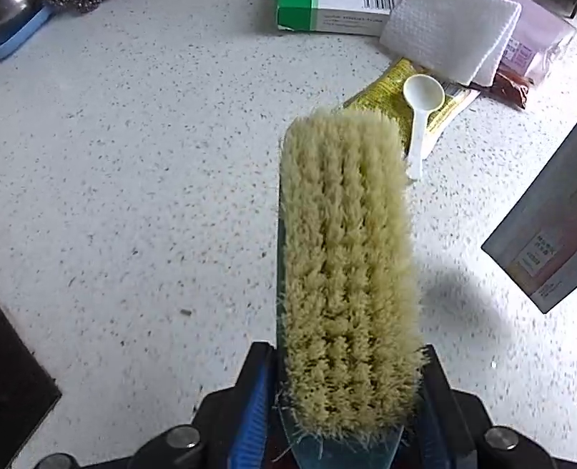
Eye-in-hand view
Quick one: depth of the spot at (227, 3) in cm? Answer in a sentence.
The distance from the camera to the spot at (227, 3) comes out to 35.3 centimeters.
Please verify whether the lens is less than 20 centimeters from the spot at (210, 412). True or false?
true
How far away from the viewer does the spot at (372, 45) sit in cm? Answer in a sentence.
The spot at (372, 45) sits 32.7 centimeters from the camera.
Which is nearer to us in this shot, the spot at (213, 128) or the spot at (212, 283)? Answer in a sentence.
Weighing the spot at (213, 128) against the spot at (212, 283) for camera distance, the nearer is the spot at (212, 283).
